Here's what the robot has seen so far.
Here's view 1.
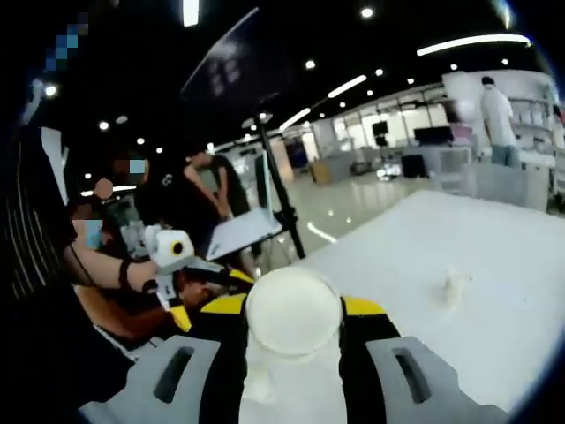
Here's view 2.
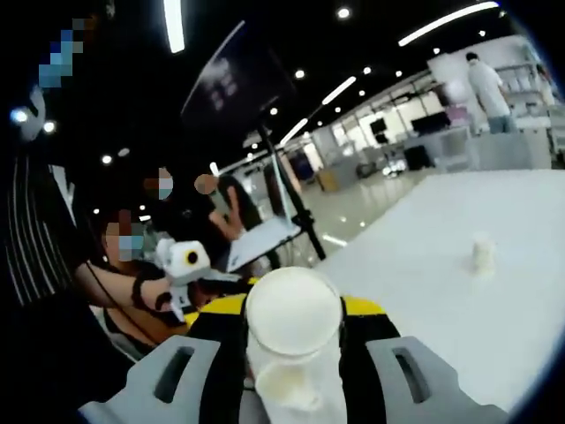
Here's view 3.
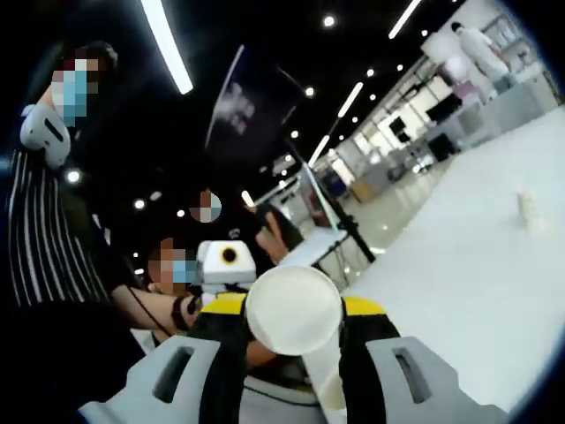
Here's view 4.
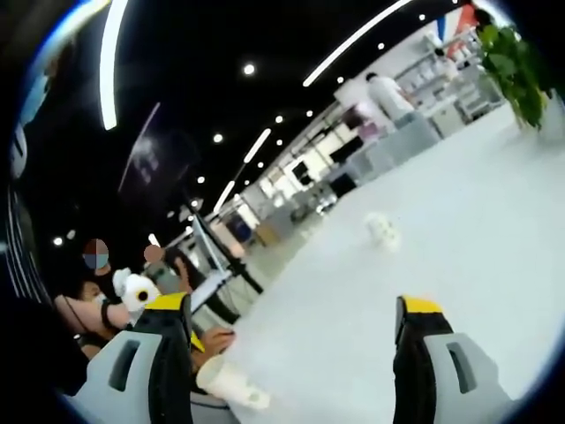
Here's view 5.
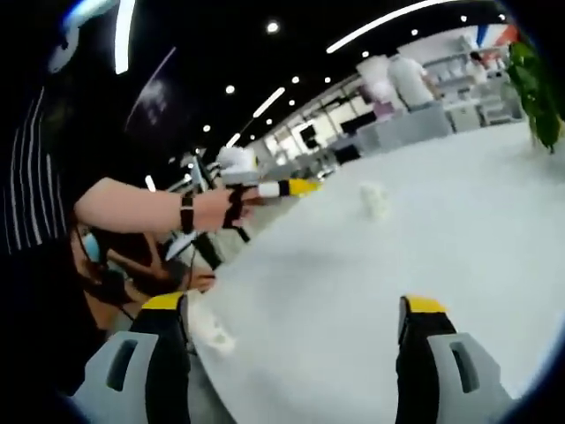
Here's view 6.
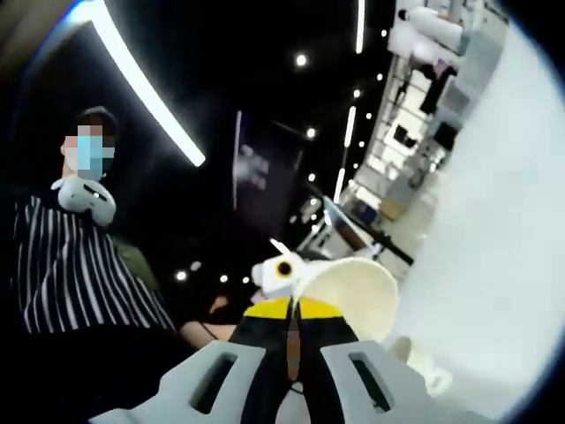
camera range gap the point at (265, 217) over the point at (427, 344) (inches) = 29.8
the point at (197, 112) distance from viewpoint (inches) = 69.3
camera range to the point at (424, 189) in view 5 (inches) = 15.1
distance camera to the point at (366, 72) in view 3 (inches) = 121.1
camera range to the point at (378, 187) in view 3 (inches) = 191.0
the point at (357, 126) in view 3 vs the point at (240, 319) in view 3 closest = point at (240, 319) in view 3
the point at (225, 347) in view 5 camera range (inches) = 9.2
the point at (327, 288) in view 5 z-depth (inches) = 11.3
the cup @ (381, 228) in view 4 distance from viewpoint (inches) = 15.2
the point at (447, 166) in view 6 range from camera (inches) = 120.1
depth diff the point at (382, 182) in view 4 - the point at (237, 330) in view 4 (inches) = 14.8
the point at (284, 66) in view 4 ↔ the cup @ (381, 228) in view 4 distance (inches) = 137.9
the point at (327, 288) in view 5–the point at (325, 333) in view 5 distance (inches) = 3.5
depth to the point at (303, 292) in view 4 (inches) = 19.2
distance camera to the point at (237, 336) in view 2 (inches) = 2.5
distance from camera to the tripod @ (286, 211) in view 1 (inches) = 29.1
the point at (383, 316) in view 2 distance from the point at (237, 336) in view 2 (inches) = 2.8
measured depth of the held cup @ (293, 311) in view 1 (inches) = 3.5
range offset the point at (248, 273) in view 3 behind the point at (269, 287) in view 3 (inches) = 6.5
